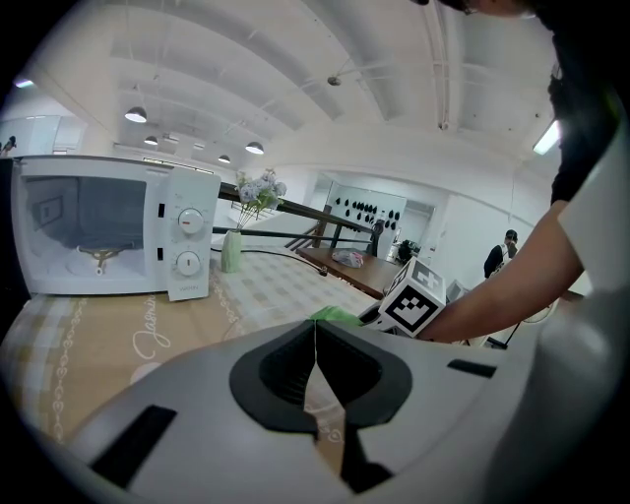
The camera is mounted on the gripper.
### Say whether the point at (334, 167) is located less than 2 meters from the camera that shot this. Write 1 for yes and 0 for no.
0

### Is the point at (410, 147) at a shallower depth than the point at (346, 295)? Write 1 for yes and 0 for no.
0

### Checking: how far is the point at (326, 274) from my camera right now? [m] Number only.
0.626

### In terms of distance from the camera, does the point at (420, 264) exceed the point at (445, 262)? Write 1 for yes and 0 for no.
0

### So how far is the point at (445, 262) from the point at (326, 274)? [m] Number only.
3.264

